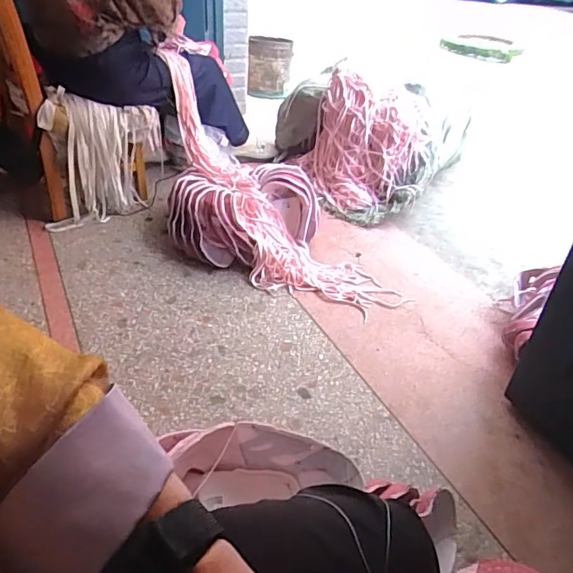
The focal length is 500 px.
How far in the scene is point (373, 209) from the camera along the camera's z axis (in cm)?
168.1

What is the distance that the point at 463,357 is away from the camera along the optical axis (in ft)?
3.86

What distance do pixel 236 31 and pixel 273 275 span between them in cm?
148.9

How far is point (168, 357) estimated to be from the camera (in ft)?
3.59

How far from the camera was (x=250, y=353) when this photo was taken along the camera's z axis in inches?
44.29

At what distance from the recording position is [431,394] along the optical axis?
107.1 centimetres

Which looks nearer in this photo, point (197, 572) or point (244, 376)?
point (197, 572)

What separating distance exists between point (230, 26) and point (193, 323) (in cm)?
167.4

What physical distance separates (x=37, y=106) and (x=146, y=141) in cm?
31.8

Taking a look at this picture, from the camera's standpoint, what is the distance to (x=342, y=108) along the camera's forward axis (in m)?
1.79

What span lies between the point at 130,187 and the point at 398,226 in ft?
2.92

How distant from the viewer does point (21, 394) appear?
0.23 meters

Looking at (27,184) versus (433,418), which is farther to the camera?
(27,184)

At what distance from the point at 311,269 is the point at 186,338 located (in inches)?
16.08

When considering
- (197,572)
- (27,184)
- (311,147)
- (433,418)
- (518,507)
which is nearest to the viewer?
(197,572)

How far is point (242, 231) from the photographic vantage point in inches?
53.29

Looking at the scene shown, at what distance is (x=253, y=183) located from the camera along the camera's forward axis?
147.5cm

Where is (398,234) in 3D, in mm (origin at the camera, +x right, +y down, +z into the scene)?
(361, -167, 1618)

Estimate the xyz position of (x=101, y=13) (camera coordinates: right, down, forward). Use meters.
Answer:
(-0.474, -0.698, 1.277)

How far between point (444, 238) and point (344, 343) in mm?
701

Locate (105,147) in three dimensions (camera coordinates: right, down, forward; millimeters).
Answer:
(-539, -414, 1485)

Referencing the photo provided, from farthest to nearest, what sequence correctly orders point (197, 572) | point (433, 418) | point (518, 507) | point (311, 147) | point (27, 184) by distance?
point (311, 147), point (27, 184), point (433, 418), point (518, 507), point (197, 572)

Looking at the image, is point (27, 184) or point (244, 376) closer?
point (244, 376)
